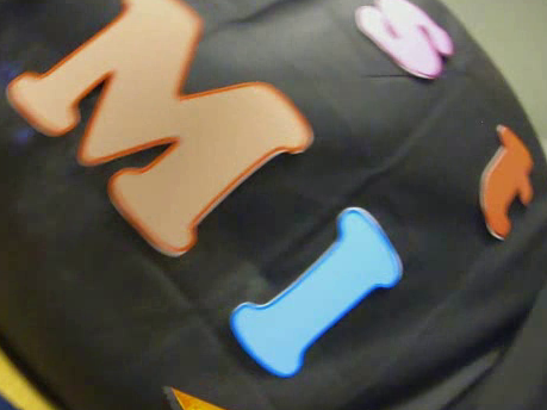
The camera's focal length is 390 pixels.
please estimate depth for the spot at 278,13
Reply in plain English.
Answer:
The spot at 278,13 is at a depth of 0.592 m.
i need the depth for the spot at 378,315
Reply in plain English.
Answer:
The distance from the camera to the spot at 378,315 is 0.626 m.
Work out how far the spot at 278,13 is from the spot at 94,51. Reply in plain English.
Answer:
distance from the spot at 278,13 to the spot at 94,51 is roughly 0.319 m
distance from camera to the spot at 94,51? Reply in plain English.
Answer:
The camera is separated from the spot at 94,51 by 0.479 m.
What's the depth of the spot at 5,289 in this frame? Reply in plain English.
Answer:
From the viewpoint of this photo, the spot at 5,289 is 0.462 m away.
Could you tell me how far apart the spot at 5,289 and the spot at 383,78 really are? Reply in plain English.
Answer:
The distance separating the spot at 5,289 and the spot at 383,78 is roughly 0.767 m.
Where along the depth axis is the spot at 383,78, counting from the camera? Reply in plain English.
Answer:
From the look of it, the spot at 383,78 is 0.655 m from the camera.
